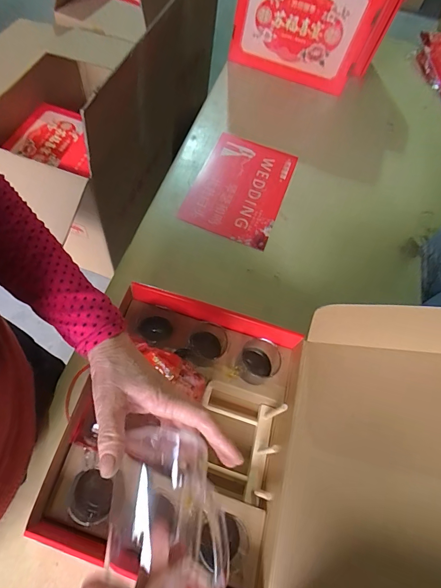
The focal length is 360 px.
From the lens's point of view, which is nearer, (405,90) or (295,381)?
(295,381)

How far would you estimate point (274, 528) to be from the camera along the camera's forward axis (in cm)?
46.1

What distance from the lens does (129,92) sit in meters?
1.10

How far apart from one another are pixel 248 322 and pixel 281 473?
0.663ft

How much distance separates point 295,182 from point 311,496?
0.62 m

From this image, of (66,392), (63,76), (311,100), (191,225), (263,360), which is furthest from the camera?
(63,76)

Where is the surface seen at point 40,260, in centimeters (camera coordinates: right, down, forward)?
(-17.9, -3.4, 33.1)

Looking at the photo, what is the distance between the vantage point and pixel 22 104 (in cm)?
130.3

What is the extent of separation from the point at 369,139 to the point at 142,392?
3.047 ft

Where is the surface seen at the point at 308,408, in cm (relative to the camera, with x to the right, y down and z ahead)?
(11.3, 15.0, 50.3)

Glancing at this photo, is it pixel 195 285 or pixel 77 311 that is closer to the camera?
pixel 77 311

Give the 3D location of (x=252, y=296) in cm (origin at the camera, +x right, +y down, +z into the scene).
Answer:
(6.1, 0.3, 75.0)

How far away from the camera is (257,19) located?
33.97 inches

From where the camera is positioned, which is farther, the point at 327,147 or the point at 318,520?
the point at 327,147

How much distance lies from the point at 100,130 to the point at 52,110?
0.600 feet

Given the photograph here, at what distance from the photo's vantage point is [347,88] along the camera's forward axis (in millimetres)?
936

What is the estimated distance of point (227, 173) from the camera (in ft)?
2.65

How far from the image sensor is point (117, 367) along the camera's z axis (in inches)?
12.56

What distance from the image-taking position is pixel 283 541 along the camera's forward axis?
17.62 inches

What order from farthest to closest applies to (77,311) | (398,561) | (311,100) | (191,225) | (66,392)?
(311,100), (191,225), (66,392), (398,561), (77,311)

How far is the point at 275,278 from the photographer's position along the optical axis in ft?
2.36

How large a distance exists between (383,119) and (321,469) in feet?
2.79

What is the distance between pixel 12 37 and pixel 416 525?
5.148ft
